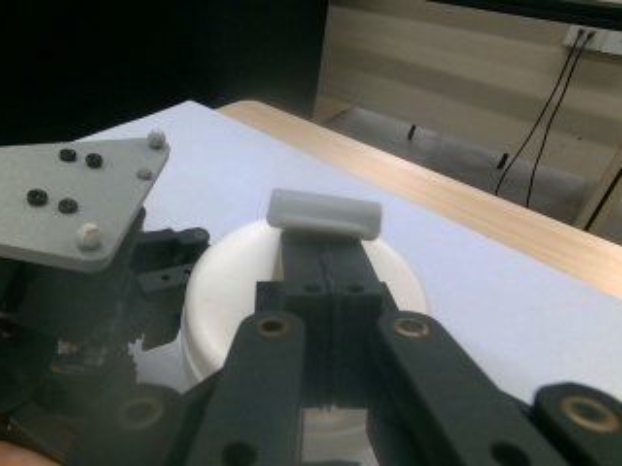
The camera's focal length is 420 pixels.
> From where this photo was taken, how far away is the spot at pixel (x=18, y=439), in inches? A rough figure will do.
4 in
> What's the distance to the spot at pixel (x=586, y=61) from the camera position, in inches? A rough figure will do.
46 in
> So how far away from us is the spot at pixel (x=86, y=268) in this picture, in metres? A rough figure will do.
0.09 m
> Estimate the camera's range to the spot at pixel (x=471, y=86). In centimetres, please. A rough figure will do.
135 cm
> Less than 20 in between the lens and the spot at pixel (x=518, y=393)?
yes
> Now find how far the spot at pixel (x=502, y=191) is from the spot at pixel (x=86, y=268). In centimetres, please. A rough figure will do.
173 cm
